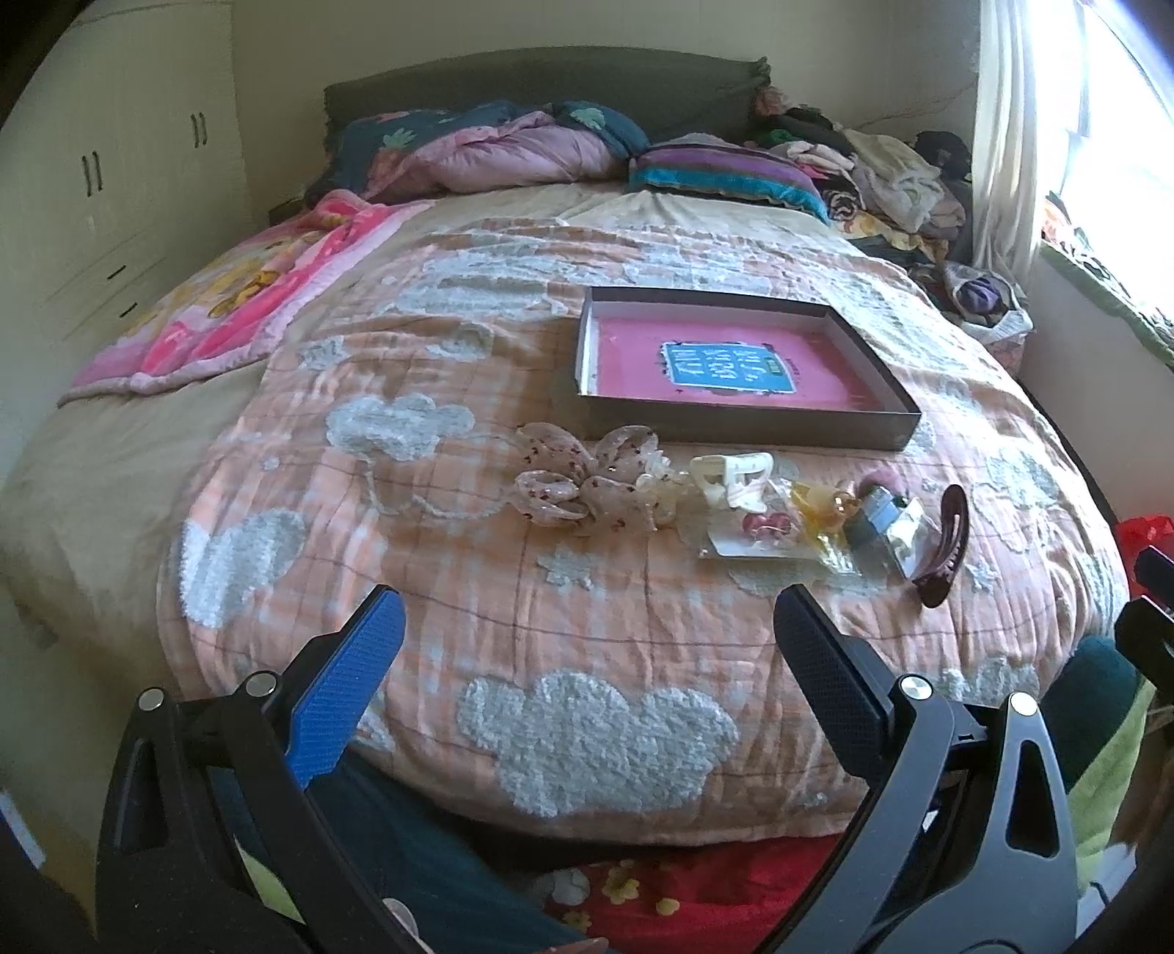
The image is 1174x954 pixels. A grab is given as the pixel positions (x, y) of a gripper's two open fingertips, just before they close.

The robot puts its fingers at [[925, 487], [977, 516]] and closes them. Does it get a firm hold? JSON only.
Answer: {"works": false, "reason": "off_balance"}

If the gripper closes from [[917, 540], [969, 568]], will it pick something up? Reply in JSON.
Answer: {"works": true}

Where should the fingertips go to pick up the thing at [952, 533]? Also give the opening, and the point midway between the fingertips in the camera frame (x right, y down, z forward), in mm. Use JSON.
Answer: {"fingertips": [[928, 539], [963, 565]], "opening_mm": 39, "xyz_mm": [272, 64, 257]}

